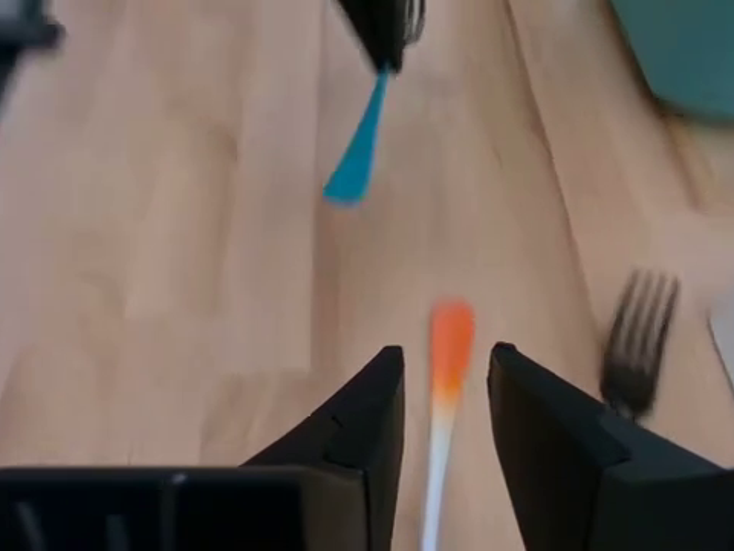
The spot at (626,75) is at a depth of 12.5 inches.
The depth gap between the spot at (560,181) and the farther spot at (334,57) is 2.4 inches.
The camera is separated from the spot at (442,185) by 11.0 inches.
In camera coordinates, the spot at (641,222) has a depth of 10.3 inches.
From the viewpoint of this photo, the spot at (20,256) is 10.7 inches away.
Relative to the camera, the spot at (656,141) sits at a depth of 11.3 inches.
